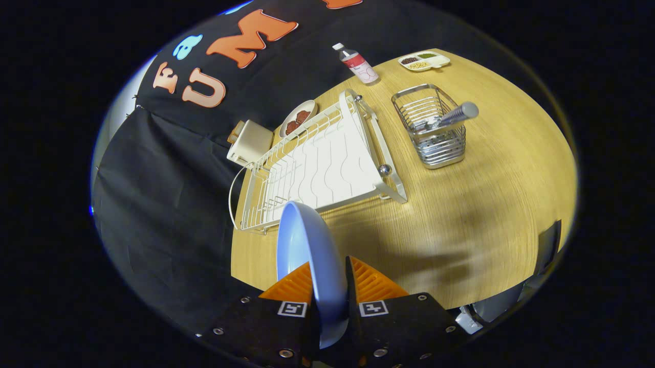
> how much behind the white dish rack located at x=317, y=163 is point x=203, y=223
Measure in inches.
approximately 16.4 in
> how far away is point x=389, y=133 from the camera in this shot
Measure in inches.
approximately 11.7 in
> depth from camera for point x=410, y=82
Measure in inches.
approximately 12.1 in
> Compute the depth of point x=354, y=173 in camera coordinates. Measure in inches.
approximately 12.3 in
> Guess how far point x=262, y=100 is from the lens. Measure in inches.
approximately 26.3 in
